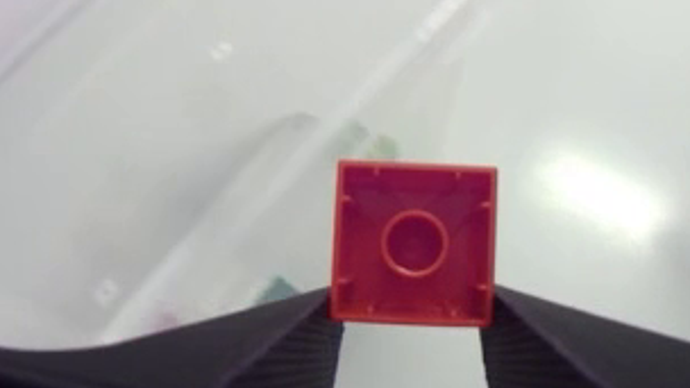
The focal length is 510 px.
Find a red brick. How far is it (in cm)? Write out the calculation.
Pixel: (414, 246)
Endpoints: (334, 240), (493, 248)
Size in the image = √((493 - 334)² + (248 - 240)²) = 159 px
Real size ≈ 3.2 cm
Depth = focal length × real size / size in the image = 510 × 3.2 / 159 = 10.3 cm
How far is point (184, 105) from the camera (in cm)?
29.5
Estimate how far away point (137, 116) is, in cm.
26.9
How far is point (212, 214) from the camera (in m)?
0.340
